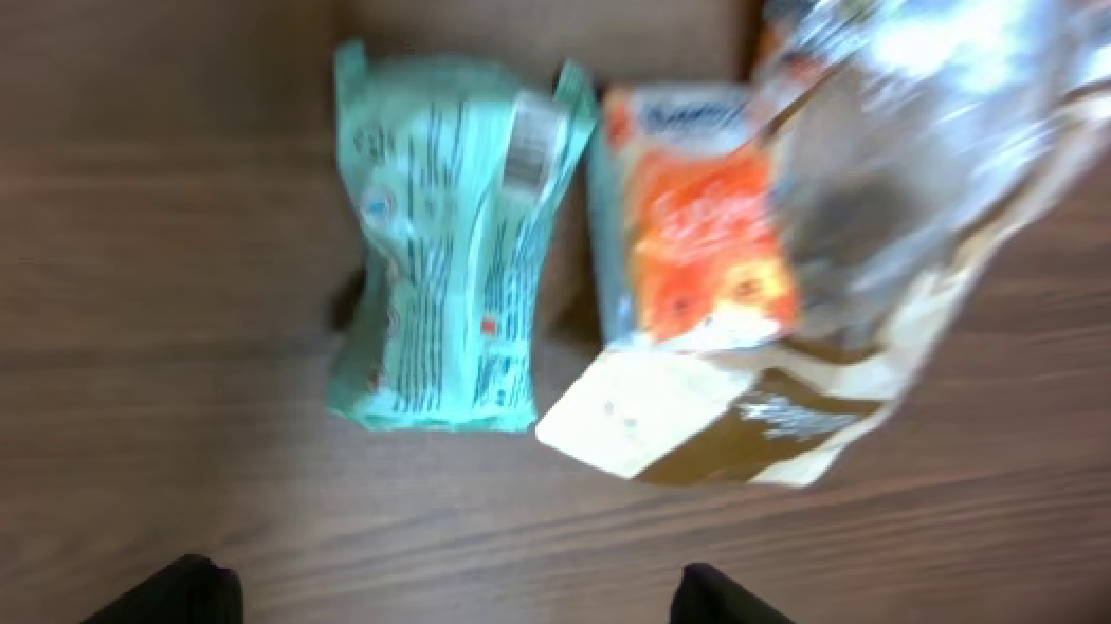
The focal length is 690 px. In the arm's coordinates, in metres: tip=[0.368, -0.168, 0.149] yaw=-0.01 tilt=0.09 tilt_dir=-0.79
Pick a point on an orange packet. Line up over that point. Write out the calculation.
Orange packet: pixel (701, 292)
Where the gripper would land: (430, 249)
Gap right in the image ≈ 0.072 m
Gap up in the image ≈ -0.001 m
Image right, in the arm's axes = (cos(yaw), sin(yaw)) = (cos(-0.01), sin(-0.01)) = (1.000, -0.010)
Image up, in the arm's axes = (-sin(yaw), cos(yaw)) = (0.010, 1.000)
Move = gap right × image right + gap up × image up = 0.072 × (1.000, -0.010) + (-0.001) × (0.010, 1.000) = (0.072, -0.002) m
Target = tip + move = (0.368, -0.168) + (0.072, -0.002) = (0.440, -0.170) m
Distance to move = √(0.072² + (-0.002)²) = 0.072 m
Already lined up (within 0.02 m)? 0.072 ≥ 0.02, so no
